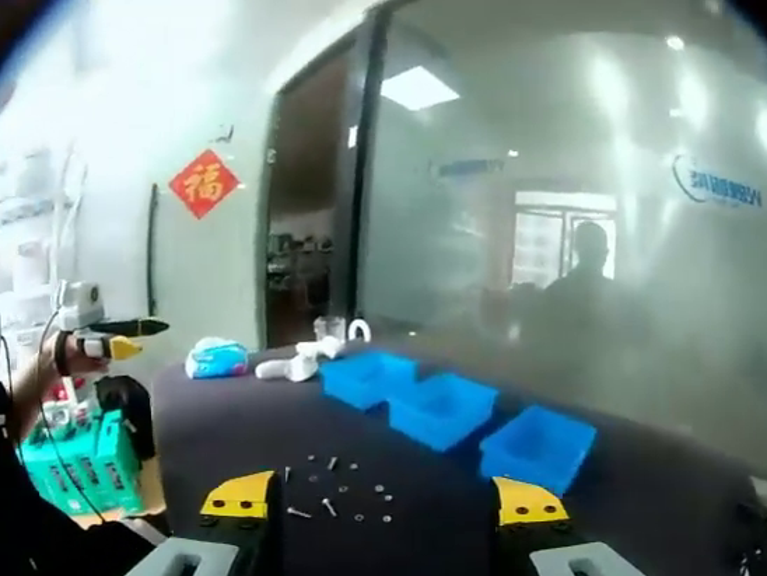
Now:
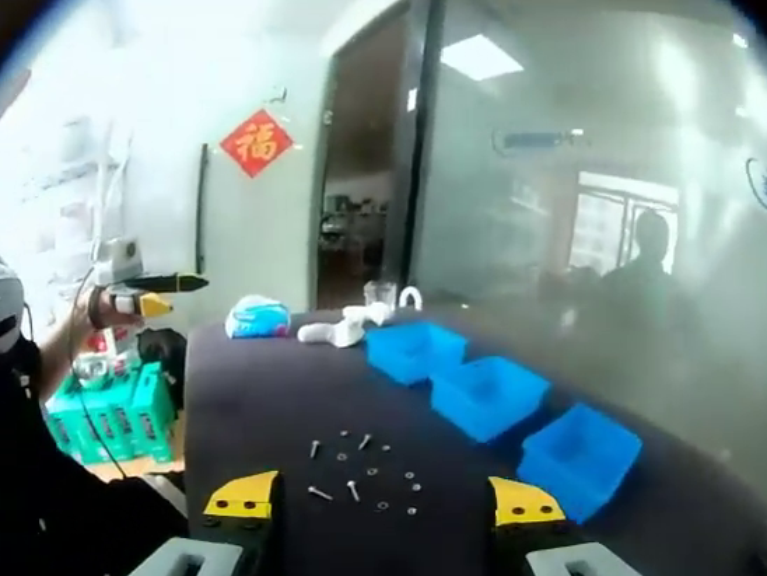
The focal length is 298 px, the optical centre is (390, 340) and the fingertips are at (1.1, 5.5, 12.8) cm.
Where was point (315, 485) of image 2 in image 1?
[293, 506]
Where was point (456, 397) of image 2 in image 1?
[413, 414]
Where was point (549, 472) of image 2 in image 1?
[510, 468]
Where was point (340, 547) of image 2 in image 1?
[327, 557]
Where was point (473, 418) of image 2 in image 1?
[431, 430]
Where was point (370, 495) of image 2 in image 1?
[345, 509]
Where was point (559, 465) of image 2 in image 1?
[518, 461]
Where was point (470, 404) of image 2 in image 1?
[427, 418]
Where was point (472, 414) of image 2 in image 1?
[430, 427]
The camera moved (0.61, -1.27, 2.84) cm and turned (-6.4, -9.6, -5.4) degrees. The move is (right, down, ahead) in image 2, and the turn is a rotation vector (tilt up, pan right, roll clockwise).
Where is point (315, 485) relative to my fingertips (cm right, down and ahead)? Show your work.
Match in image 1: (293, 506)
Lens distortion: too large to triangulate
Depth by eye ≈ 27.3 cm
Right of the camera ≈ -7.7 cm
Down from the camera ≈ 14.8 cm
From the fingertips = (right, down, depth) − fingertips = (-7.7, 14.8, 27.3) − (1.1, 5.5, 12.8) = (-8.8, 9.3, 14.5) cm
Between the fingers? no
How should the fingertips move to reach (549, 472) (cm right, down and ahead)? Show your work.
Match in image 1: (510, 468)
Lens distortion: too large to triangulate
Depth by eye ≈ 26.0 cm
Right of the camera ≈ 16.7 cm
Down from the camera ≈ 13.9 cm
From the fingertips = (right, down, depth) − fingertips = (16.7, 13.9, 26.0) − (1.1, 5.5, 12.8) = (15.6, 8.4, 13.2) cm
Between the fingers? no
